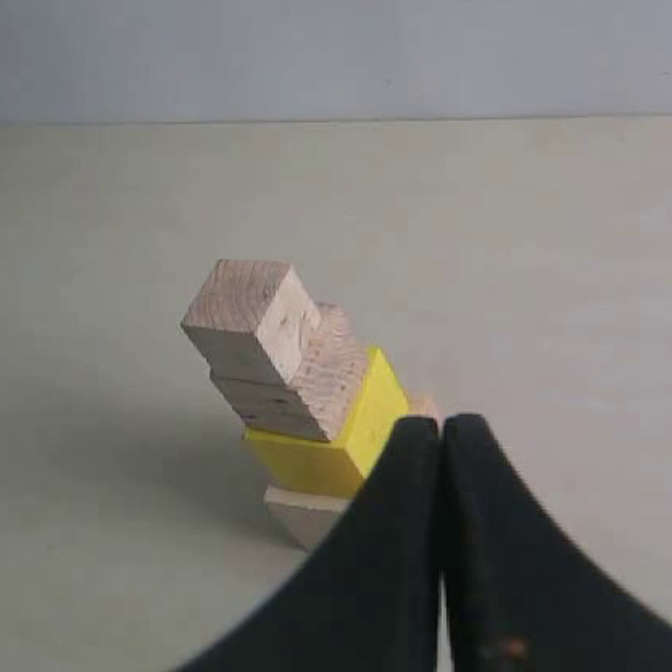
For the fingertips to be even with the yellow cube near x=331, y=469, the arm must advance 24.1 centimetres.
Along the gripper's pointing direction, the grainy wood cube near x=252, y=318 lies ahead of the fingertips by 20.0 centimetres.
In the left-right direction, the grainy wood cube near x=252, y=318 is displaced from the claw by 7.4 centimetres left.
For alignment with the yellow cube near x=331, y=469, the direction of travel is left.
